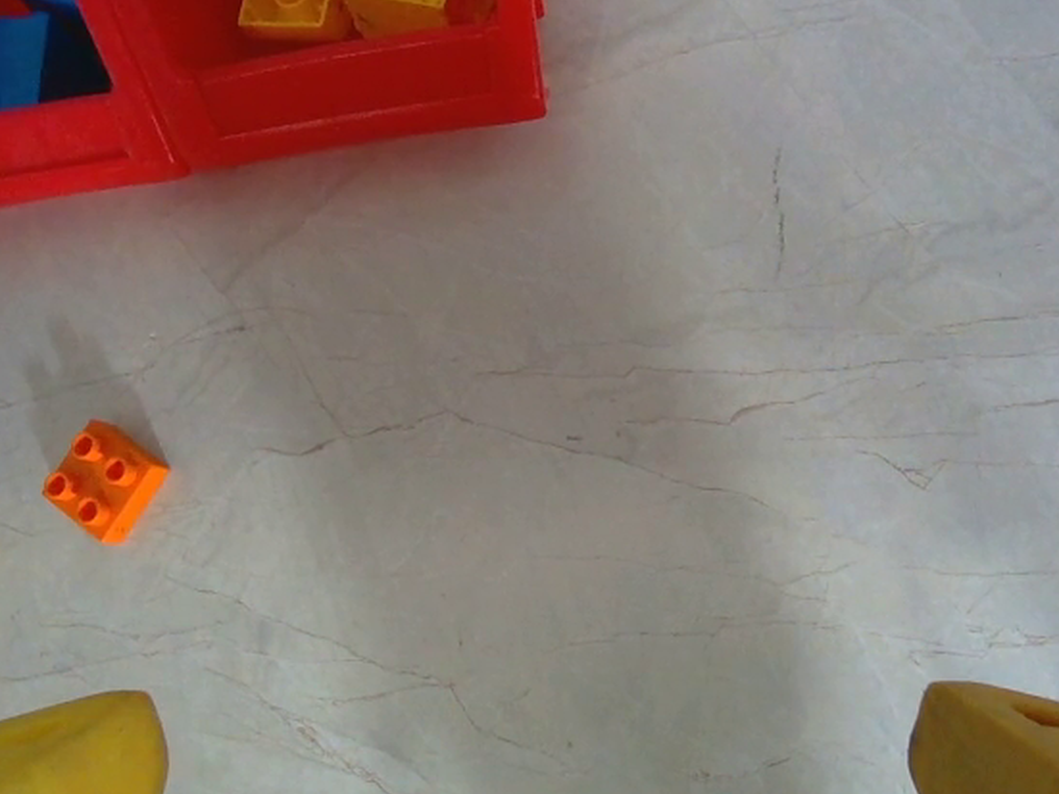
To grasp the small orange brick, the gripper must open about 0.033 m.
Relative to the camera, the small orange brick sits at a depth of 0.250 m.
